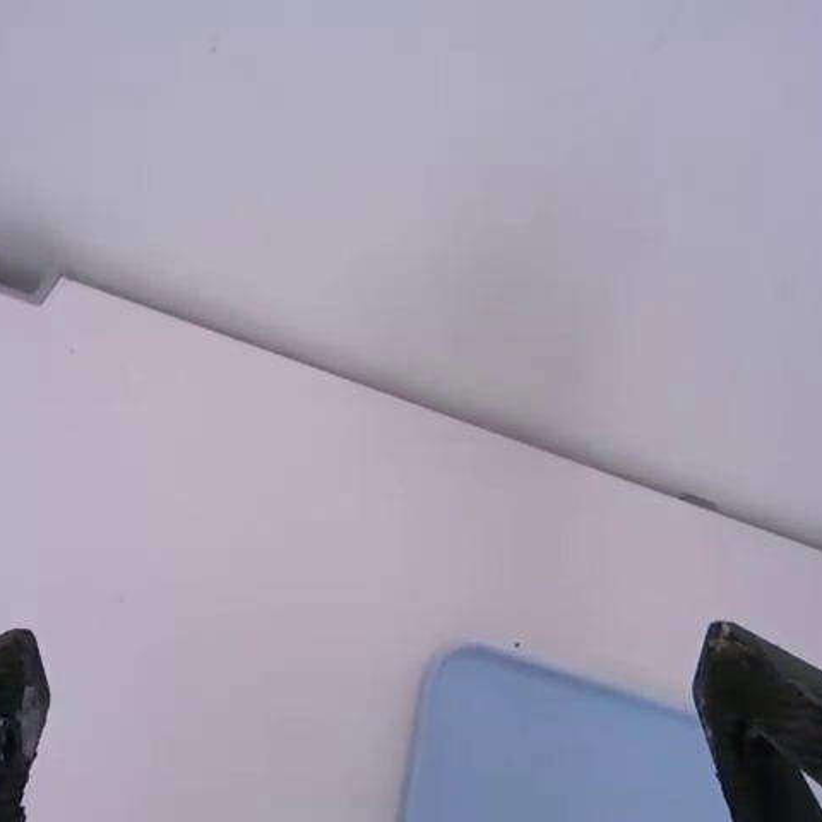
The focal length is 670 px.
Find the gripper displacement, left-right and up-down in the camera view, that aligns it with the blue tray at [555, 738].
4 inches right, then 11 inches down

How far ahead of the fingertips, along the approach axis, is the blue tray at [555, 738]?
8 inches

